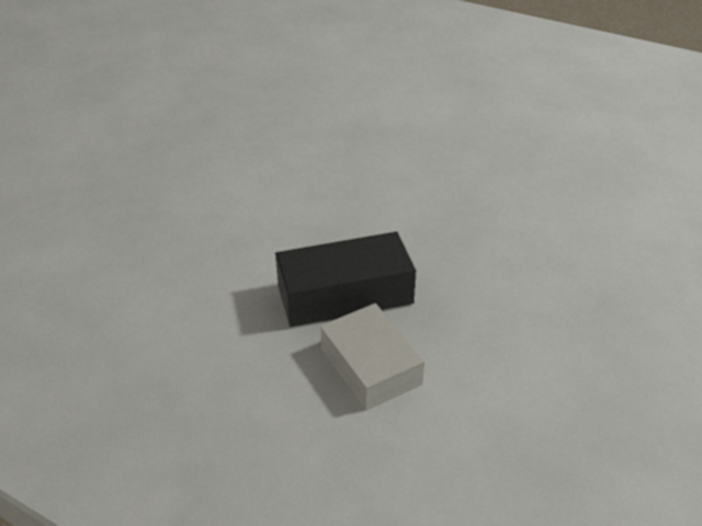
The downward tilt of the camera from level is 42°.
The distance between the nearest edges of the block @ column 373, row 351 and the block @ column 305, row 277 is 10 mm.
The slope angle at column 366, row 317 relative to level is 0°.
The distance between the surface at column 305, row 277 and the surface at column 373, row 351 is 56 mm.
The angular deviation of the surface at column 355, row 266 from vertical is 90°.
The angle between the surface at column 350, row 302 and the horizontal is 90°.
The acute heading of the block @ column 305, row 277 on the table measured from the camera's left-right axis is 15°.
